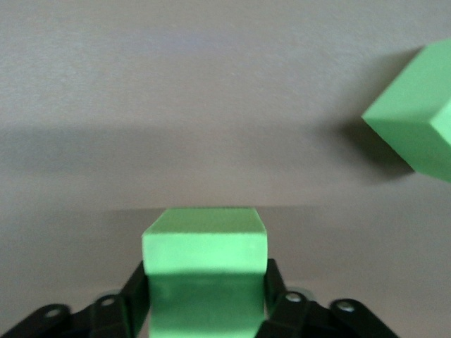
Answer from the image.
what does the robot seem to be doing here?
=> Picking up or placing a block
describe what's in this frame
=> A wrist-camera view of a black gripper with a green block between its fingers, and another green block at the right edge, over a plain grey surface.
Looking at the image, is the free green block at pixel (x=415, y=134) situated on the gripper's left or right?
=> right
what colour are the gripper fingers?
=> Black
